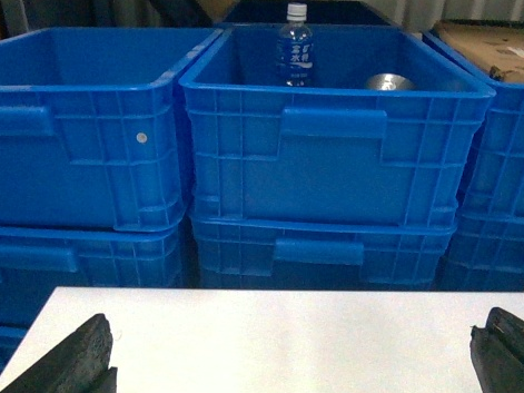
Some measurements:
With respect to the gripper tips, the lateral displacement of the blue box located at 336,151 is 7.5 centimeters to the right.
Along the gripper's pointing direction, the blue box located at 336,151 lies ahead of the fingertips by 36.3 centimeters.
